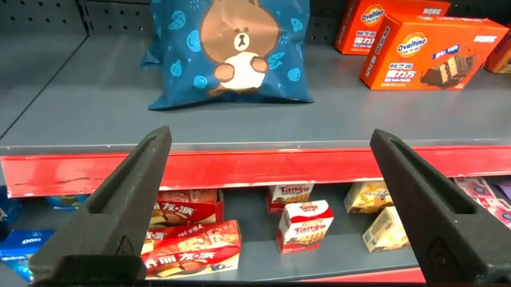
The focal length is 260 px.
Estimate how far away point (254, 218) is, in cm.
67.6
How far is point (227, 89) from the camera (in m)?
0.312
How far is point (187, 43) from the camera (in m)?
0.280
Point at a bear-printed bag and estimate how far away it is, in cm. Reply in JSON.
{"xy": [231, 40], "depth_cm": 29.2}
